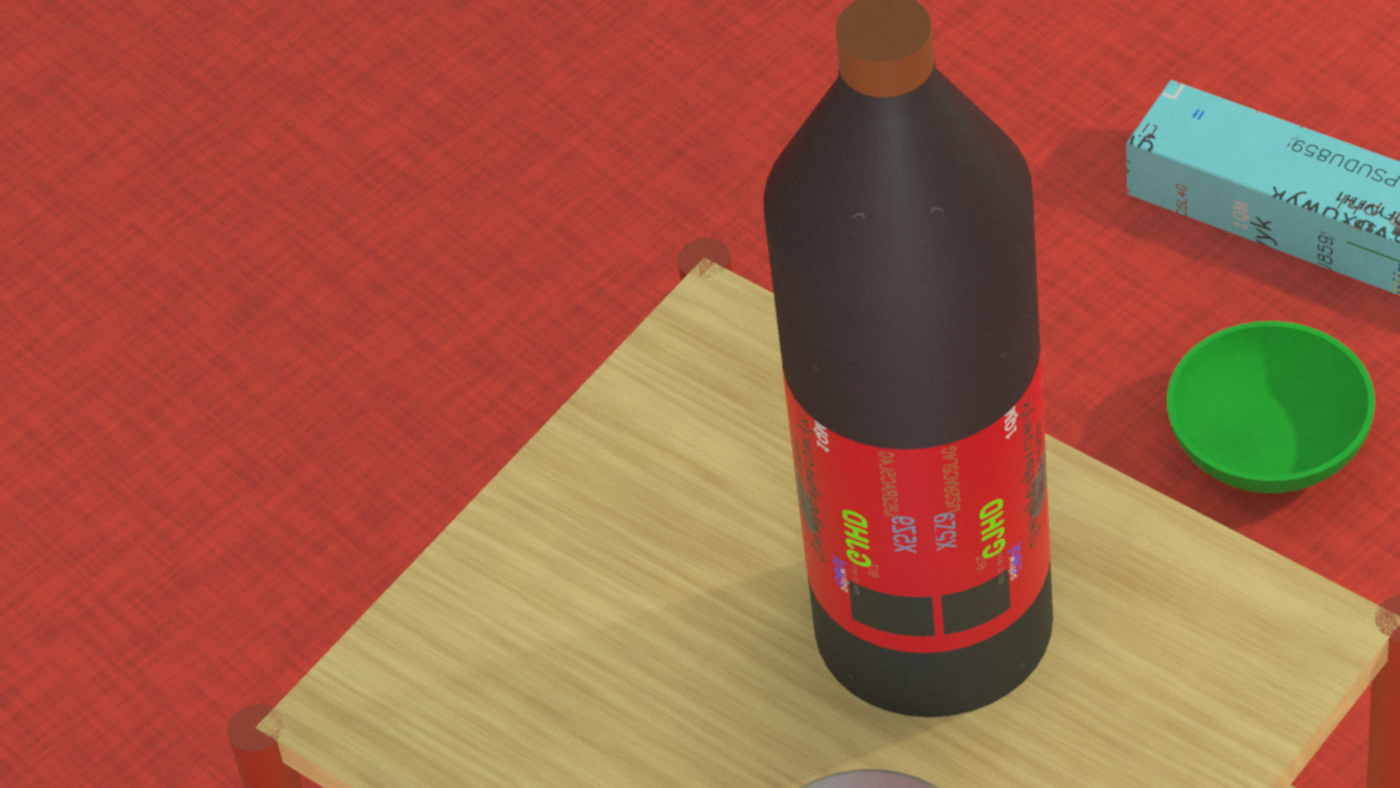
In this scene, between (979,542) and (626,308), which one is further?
(626,308)

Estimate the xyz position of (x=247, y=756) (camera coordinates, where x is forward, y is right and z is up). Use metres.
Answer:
(1.568, -0.166, -0.133)

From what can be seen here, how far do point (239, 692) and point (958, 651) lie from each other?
539 mm

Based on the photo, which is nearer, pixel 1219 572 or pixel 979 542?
pixel 979 542

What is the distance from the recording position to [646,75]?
2.185 metres

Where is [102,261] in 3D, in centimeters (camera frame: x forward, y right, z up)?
(213.8, -29.8, 6.6)

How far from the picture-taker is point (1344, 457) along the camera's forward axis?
1948mm

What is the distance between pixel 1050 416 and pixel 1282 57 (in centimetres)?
25.7

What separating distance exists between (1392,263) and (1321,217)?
0.131 ft

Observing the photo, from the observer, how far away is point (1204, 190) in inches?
81.44

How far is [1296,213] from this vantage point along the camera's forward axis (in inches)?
80.45

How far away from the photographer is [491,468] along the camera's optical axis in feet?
6.663

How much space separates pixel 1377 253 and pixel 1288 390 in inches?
3.25

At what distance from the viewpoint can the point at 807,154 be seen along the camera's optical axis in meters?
1.371

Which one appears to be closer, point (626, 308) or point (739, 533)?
point (739, 533)

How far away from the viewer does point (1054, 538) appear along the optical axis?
5.226ft

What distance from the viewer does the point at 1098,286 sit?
206.8 cm
